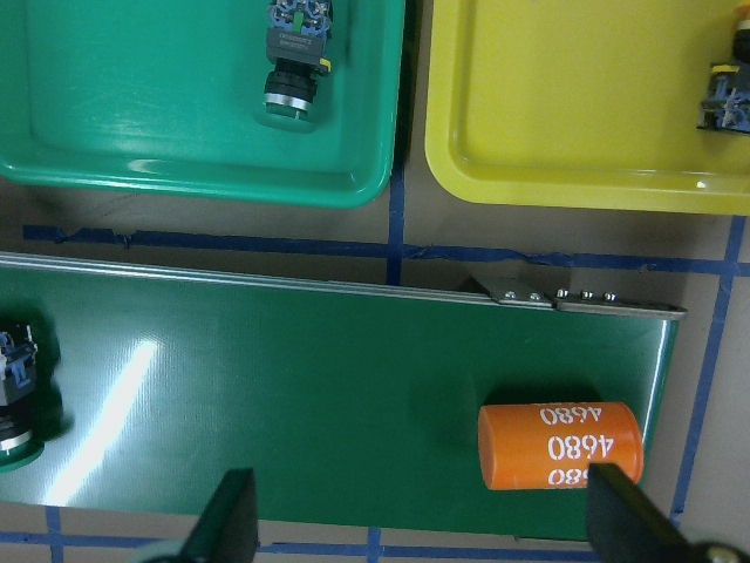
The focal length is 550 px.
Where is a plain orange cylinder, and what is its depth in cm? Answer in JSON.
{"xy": [534, 446], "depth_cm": 27.9}
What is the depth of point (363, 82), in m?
0.342
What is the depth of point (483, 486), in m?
0.338
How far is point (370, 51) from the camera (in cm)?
33.3
